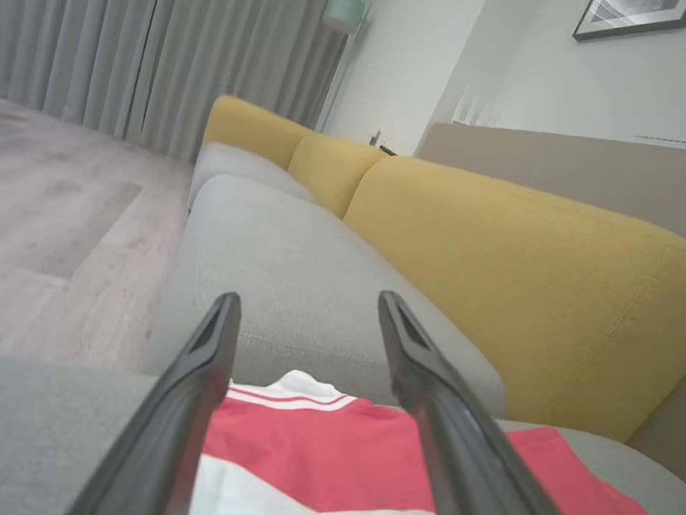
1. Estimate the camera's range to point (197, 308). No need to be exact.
0.43 metres
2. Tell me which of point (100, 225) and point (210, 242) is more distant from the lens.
Point (100, 225)
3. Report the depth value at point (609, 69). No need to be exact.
1.32 metres
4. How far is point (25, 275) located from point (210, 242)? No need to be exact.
0.60 metres
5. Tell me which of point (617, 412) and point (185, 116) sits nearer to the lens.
Point (617, 412)
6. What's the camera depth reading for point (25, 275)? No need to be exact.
0.80 metres
